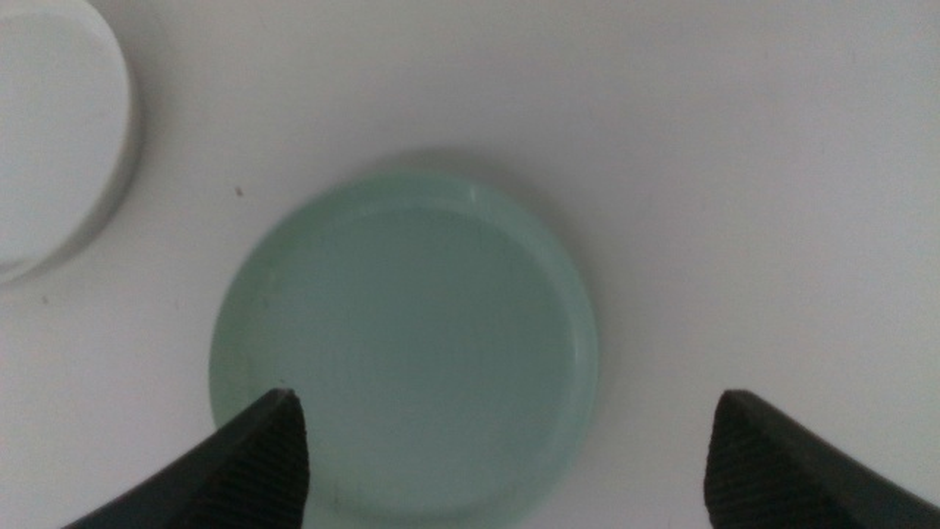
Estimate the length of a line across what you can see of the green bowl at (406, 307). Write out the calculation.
Physical span ≈ 18.9 cm
Edges: (212, 350), (597, 350)
Span in pixels = 597 - 212 = 385 px
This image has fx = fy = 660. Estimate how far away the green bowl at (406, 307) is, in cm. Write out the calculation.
Depth = focal length * physical span / span in pixels = 660 * 18.9 / 385 = 32.4 cm
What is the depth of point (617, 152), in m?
0.332
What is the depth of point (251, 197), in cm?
35.9
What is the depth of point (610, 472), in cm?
29.6
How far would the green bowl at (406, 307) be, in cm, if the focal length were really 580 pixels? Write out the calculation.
Depth = focal length * physical span / span in pixels = 580 * 18.9 / 385 = 28.5 cm
